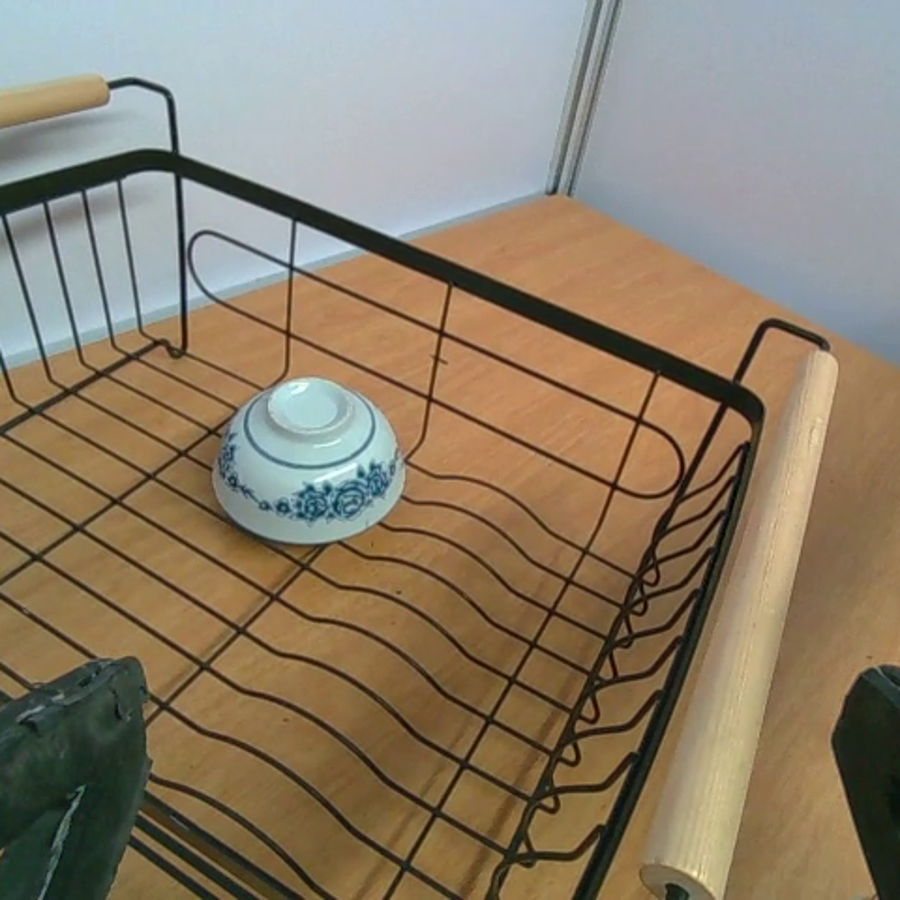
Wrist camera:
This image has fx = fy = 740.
Prompt: Panning which way, left or right, would be a mistake if you want the blue-and-white patterned bowl seen at (308, 469) centred in the shot?
Response: right

Prompt: If I push the wooden handle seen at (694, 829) from its right side, will it move toward the centre or away from the centre of the photo?
Response: toward the centre

Prompt: To centre the wooden handle by extending the frame, which side should I extend, right or left?
Response: right

